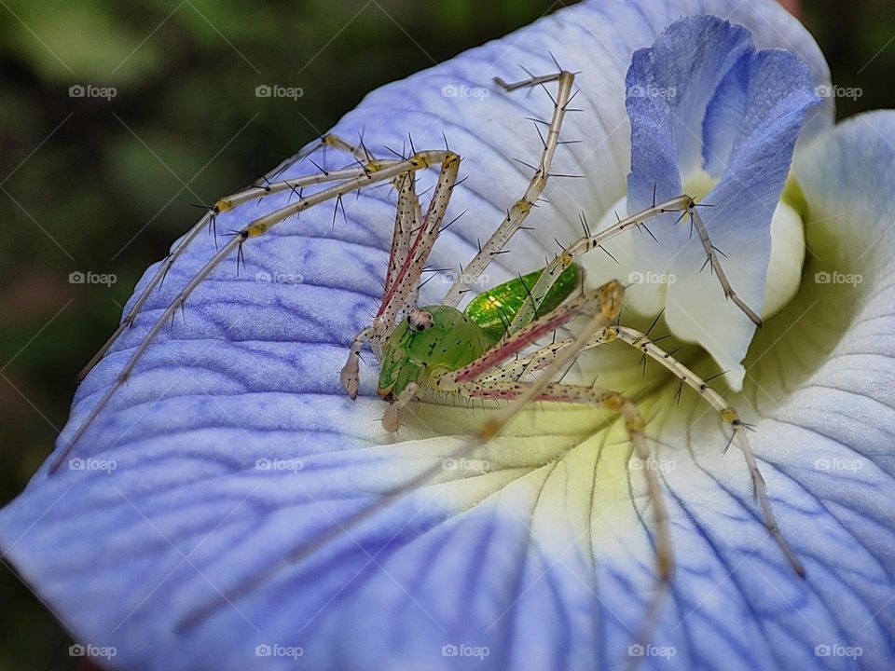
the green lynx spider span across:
2.9 cm.
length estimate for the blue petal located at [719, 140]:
1.8 cm.
